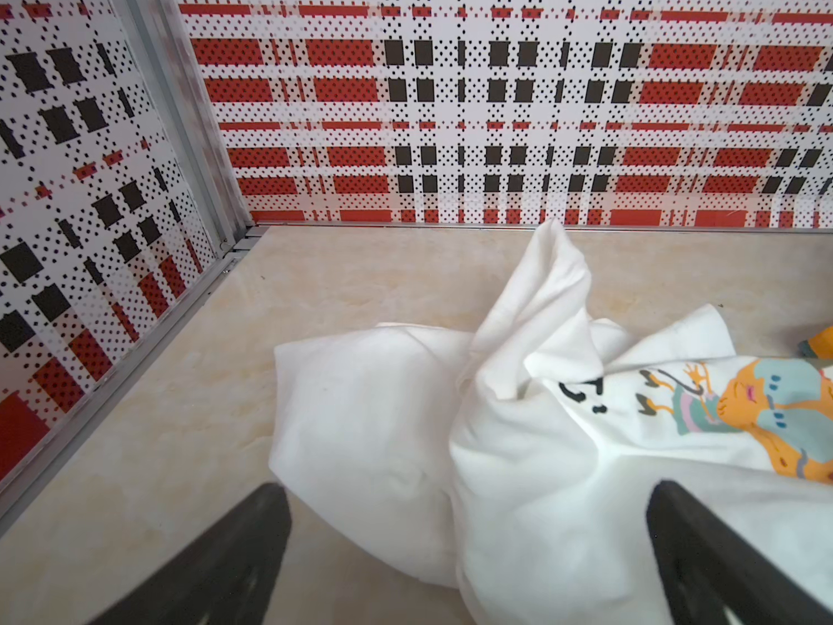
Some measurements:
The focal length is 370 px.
[request] Find: distance between gripper tips and the cloth at (x=487, y=450). Measure in cm. Reply in plain English.
[reply] Distance from the claw tips to the cloth at (x=487, y=450) is estimated at 4.4 centimeters.
